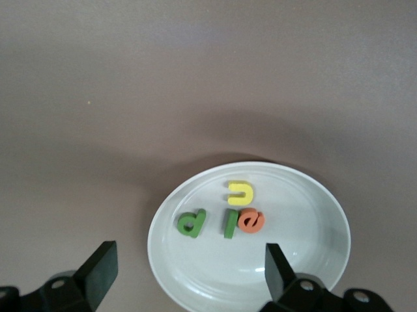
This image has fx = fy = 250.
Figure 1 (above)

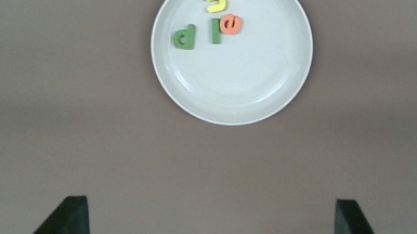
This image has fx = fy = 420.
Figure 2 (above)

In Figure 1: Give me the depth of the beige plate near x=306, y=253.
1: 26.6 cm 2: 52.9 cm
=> 1
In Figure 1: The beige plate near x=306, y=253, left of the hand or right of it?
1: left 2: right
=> 2
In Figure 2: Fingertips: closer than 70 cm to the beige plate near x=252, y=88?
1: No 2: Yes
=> 2
